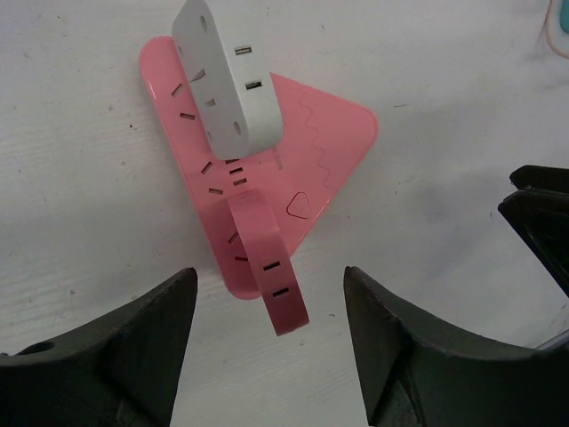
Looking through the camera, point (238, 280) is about 19.8 centimeters away.
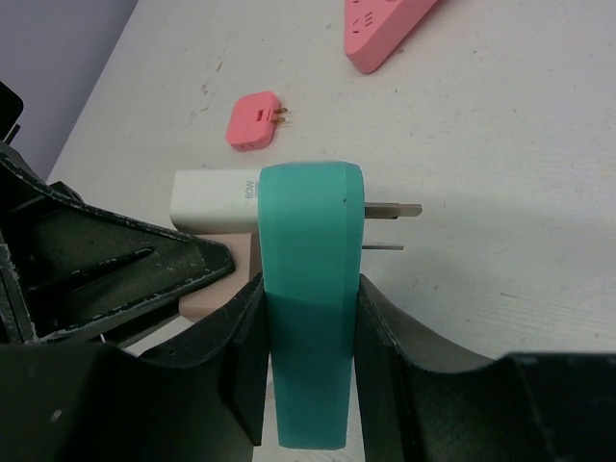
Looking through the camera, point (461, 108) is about 31.6 centimeters away.
